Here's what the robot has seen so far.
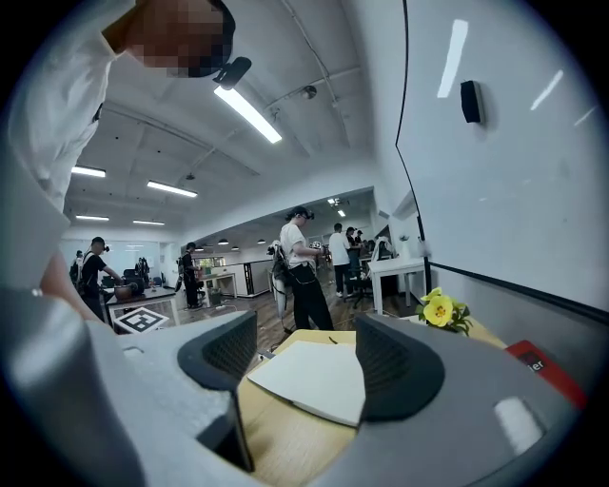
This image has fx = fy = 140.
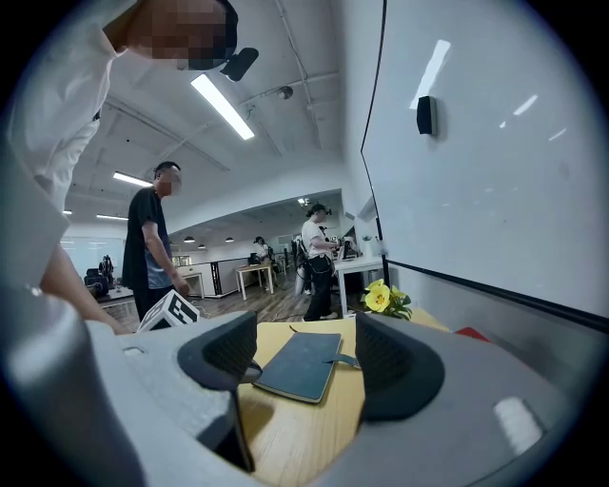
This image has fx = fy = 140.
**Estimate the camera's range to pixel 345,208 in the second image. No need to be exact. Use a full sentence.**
Pixel 345,208 in the second image has a depth from the camera of 2.7 m.

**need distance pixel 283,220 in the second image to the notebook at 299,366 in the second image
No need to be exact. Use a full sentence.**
Measured in 3D, the distance from pixel 283,220 in the second image to the notebook at 299,366 in the second image is 4.6 m.

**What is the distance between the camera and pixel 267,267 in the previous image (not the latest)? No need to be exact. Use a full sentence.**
The range from the camera to pixel 267,267 in the previous image (not the latest) is 4.6 m.

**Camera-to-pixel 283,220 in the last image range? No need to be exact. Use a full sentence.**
Pixel 283,220 in the last image has a depth from the camera of 4.7 m.

